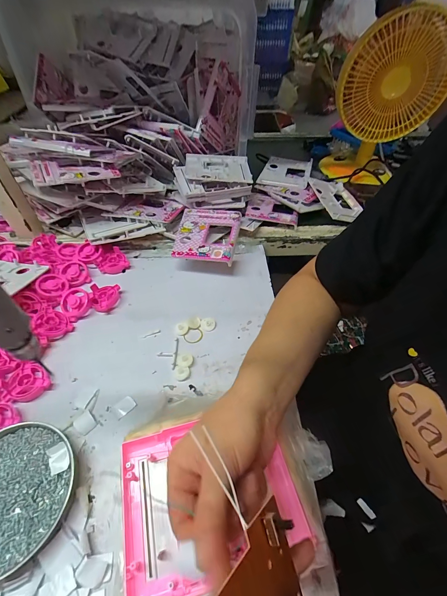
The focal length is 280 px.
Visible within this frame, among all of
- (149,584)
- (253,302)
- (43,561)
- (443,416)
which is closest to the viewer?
(443,416)

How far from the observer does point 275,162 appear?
733 mm

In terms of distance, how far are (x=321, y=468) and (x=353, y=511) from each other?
4.91 inches

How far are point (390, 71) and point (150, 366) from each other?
71.3 centimetres

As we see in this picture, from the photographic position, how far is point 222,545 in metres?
0.152

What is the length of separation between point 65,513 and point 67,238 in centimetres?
47.4

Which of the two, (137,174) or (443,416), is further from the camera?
(137,174)

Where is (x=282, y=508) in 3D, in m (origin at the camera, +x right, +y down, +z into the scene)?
(0.057, 0.203, 0.267)

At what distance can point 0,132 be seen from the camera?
850 mm

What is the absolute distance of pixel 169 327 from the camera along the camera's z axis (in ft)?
1.452

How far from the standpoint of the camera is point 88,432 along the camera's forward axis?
342mm

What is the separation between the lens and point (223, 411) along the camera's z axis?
0.714 feet

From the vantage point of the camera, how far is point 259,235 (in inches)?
22.63

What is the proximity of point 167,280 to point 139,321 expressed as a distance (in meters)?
0.102

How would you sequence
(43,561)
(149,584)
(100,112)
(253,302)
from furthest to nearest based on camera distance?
(100,112), (253,302), (43,561), (149,584)

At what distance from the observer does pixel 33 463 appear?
0.312 meters

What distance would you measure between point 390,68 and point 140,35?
0.551m

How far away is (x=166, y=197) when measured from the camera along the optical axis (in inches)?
25.29

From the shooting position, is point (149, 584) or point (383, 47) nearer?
point (149, 584)

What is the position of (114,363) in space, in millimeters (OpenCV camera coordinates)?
(-160, 97, 407)

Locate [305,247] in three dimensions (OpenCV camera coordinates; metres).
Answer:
(0.173, -0.107, 0.582)

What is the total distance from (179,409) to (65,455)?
13.4 cm
